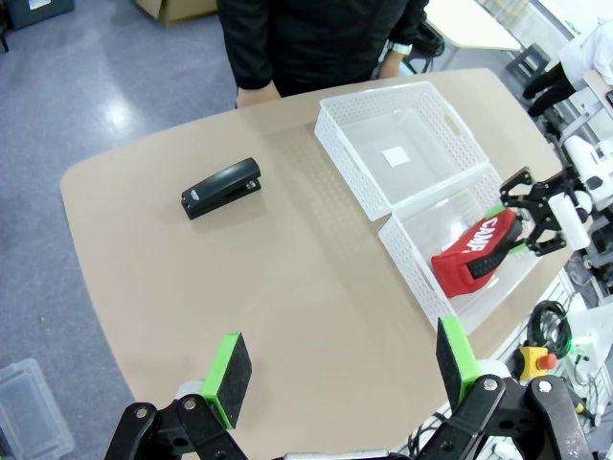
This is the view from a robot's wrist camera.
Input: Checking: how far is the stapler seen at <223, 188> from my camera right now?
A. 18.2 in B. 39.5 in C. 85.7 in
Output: A
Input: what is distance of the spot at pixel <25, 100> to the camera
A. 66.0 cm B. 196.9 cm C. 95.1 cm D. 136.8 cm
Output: D
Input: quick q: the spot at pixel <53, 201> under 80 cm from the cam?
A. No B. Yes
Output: A
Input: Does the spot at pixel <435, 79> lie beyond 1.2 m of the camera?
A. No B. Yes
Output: A
